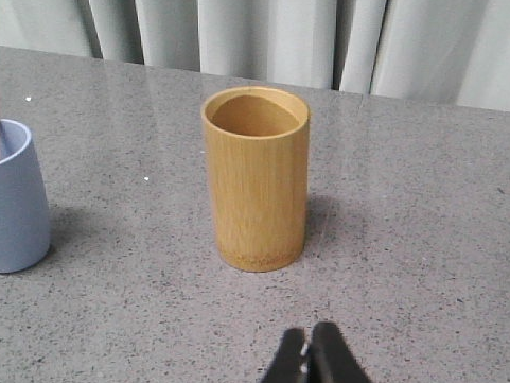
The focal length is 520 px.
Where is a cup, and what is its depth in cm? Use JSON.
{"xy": [255, 125], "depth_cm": 43.0}
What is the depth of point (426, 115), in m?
0.665
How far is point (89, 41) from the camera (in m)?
0.758
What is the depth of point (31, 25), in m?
0.745
